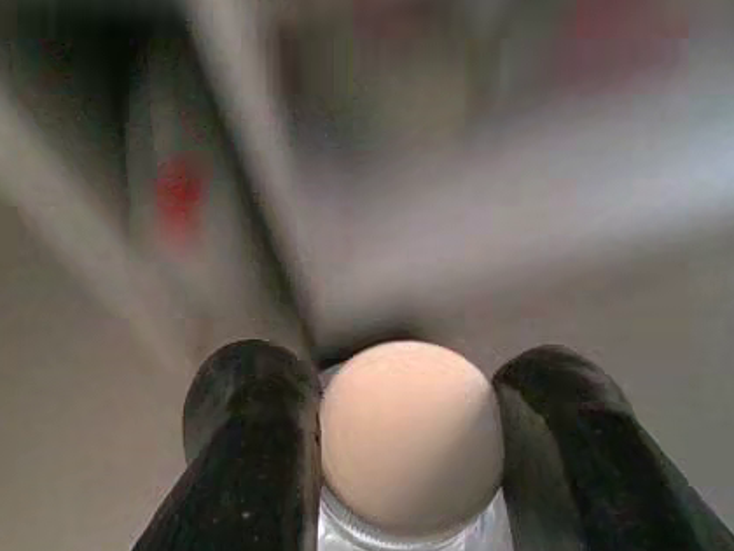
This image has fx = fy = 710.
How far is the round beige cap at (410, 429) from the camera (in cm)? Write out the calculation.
Actual size ≈ 2.7 cm
Endpoints: (405, 341), (416, 535)
Size in the image = √((416 − 405)² + (535 − 341)²) = 194 px
Depth = focal length × actual size ÷ size in the image = 710 × 2.7 ÷ 194 = 9.9 cm
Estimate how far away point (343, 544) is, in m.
0.10
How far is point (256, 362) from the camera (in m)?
0.09
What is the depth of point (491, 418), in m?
0.10
